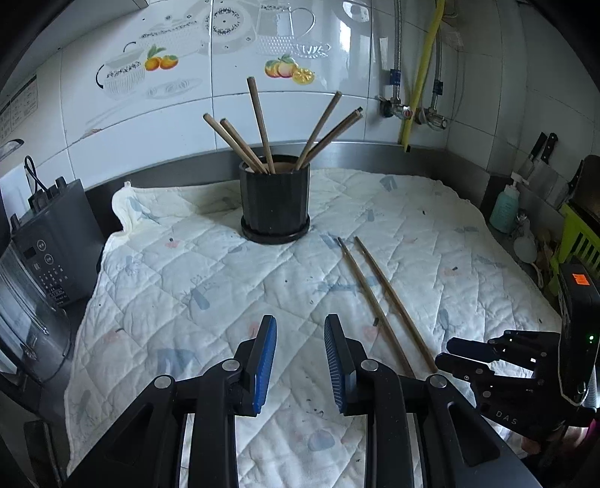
- distance from the white quilted cloth at (180, 285) to the black ribbed holder at (276, 203): 16.9 cm
- range to the black ribbed holder at (276, 203): 30.6 cm
- real distance point (251, 433) to point (240, 231): 29.3 cm
- 3D distance between point (259, 217) and point (370, 252): 17.0 cm
- the white quilted cloth at (180, 285) z distance from camera: 26.8 cm
- greater camera distance (point (251, 433), point (240, 231)): Point (240, 231)
- point (338, 363) camera range: 7.9 cm
